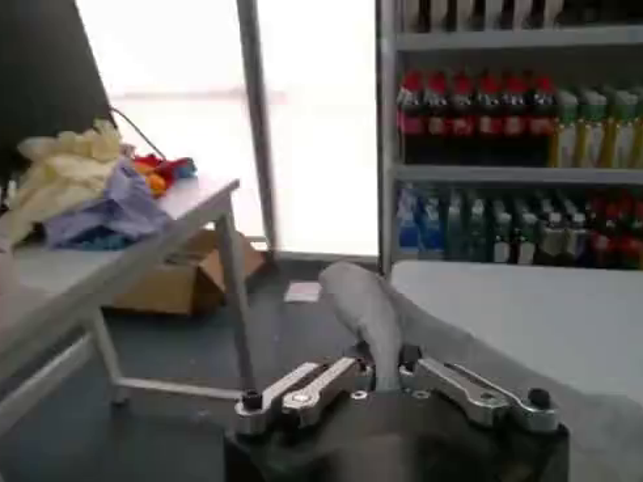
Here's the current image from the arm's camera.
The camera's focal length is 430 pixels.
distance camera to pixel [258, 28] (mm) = 1857
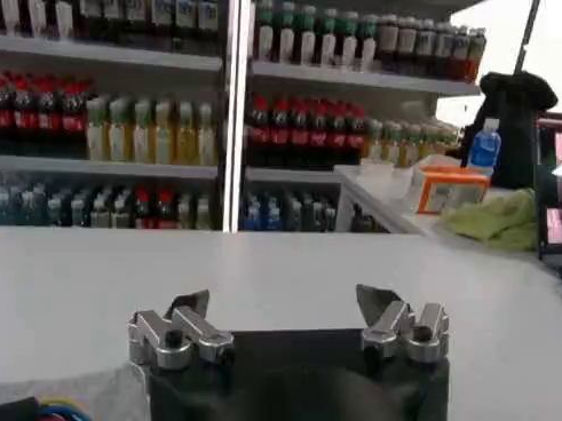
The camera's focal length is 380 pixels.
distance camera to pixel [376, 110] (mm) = 1441
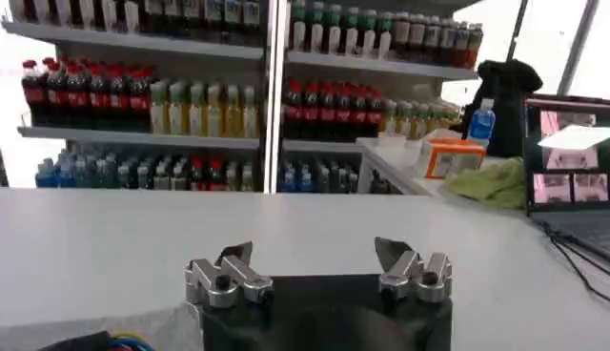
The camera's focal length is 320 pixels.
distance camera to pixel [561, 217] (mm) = 673
